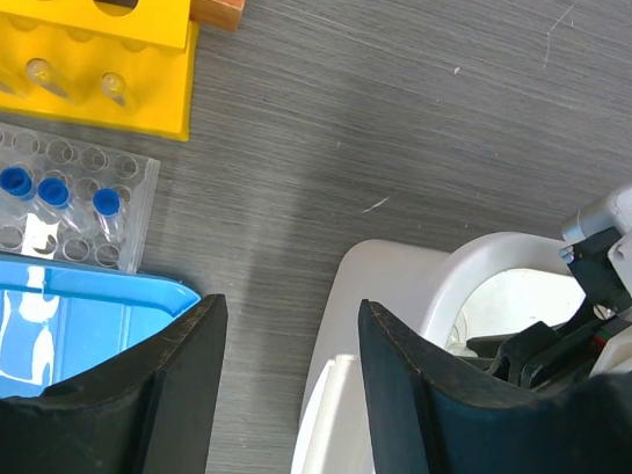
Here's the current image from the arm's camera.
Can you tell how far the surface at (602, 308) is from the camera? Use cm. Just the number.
15.6
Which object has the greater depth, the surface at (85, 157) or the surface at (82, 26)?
surface at (85, 157)
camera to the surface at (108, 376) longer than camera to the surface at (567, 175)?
no
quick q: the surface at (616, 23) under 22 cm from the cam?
no
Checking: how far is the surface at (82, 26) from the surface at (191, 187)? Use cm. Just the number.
13.0
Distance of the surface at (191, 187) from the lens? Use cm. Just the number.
32.2
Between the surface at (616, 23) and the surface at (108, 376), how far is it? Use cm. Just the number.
47.7
